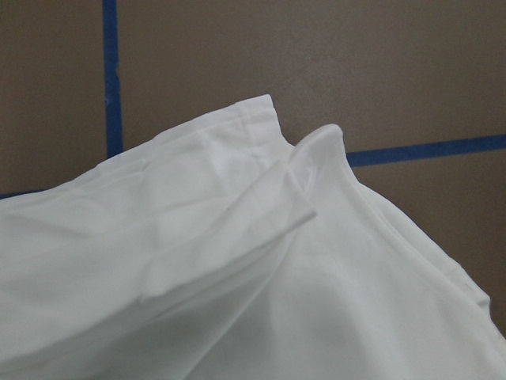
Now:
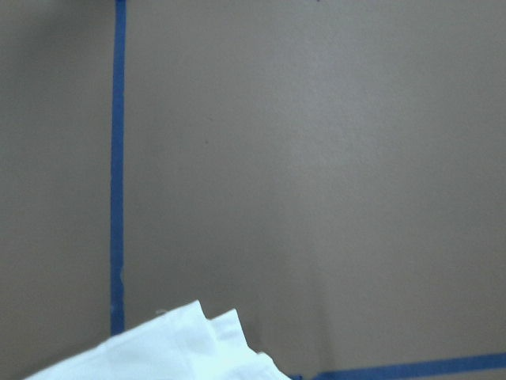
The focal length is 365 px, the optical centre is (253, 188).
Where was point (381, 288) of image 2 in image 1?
[398, 78]
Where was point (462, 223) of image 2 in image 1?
[475, 22]
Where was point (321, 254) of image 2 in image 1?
[333, 50]
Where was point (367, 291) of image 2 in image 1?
[384, 81]
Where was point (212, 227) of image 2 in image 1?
[215, 28]
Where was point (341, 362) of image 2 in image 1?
[362, 144]
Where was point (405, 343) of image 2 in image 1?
[428, 125]
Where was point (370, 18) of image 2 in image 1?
out of view
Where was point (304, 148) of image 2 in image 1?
out of view
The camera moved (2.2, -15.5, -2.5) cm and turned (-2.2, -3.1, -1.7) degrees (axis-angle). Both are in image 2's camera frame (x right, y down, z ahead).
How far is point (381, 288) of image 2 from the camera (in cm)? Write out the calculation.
In image 1: (398, 78)
Lens distortion: small
Corrected for the turn = (398, 78) rotated by (2.2, 3.1, 1.7) degrees = (427, 65)
Parallax in y = 65 - 288 = -223 px
Pixels from centre = 65 - 188 = -123 px
Depth = (focal length * move down - pixels from centre * move ahead) / parallax = (365 * (-15.5) - (-123) * (-2.5)) / (-223) = (-5657.5 - 307.5) / (-223) = -5965 / (-223) = 26.7 cm
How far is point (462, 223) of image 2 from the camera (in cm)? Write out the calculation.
In image 1: (475, 22)
Lens distortion: small
Corrected for the turn = (475, 22) rotated by (2.2, 3.1, 1.7) degrees = (513, 6)
Parallax in y = 6 - 223 = -217 px
Pixels from centre = 6 - 188 = -182 px
Depth = (focal length * move down - pixels from centre * move ahead) / parallax = (365 * (-15.5) - (-182) * (-2.5)) / (-217) = (-5657.5 - 455) / (-217) = -6112.5 / (-217) = 28.2 cm
